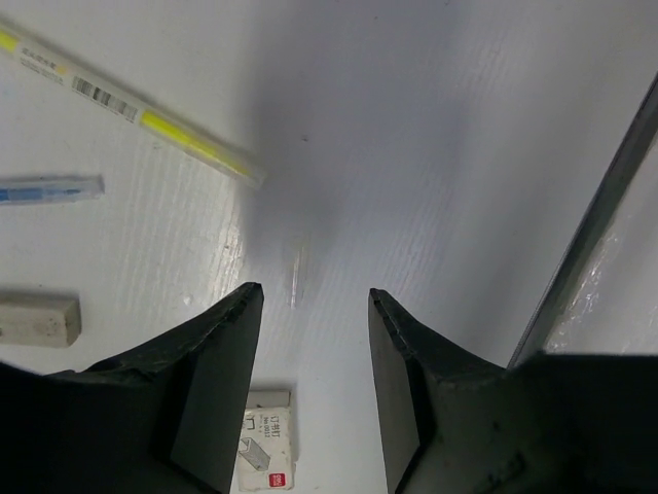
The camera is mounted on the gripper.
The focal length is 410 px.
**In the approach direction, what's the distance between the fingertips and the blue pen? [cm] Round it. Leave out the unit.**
4

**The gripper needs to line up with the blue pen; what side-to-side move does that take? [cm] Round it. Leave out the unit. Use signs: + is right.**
-11

